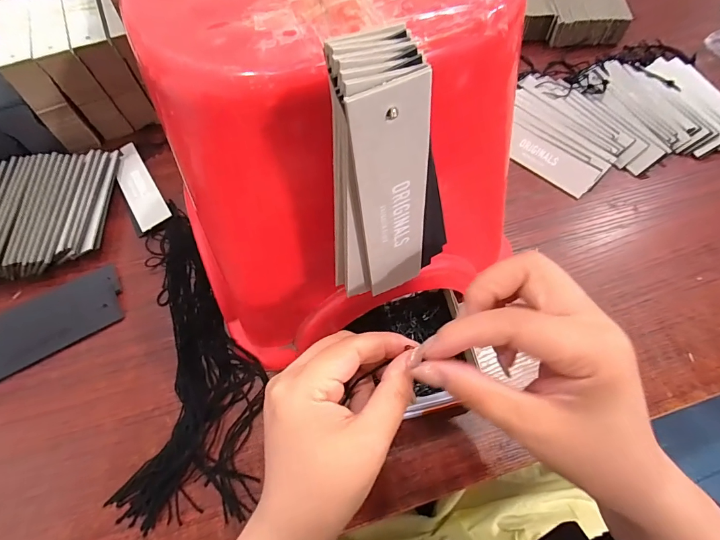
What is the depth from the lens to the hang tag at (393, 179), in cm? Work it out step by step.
Edge pixels: (388, 82), (387, 290)
Physical size across the view ≈ 9.5 cm
Size in the image = sqrt((388 - 387)^2 + (290 - 82)^2) = 208 px
Focal length ≈ 380 px
Distance = focal length * physical size / size in the image = 380 * 9.5 / 208 = 17.4 cm
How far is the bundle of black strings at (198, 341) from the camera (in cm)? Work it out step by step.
Edge pixels: (179, 211), (128, 526)
Physical size across the view ≈ 26.6 cm
Size in the image = sqrt((179 - 128)^2 + (526 - 211)^2) = 319 px
Distance = focal length * physical size / size in the image = 380 * 26.6 / 319 = 31.7 cm
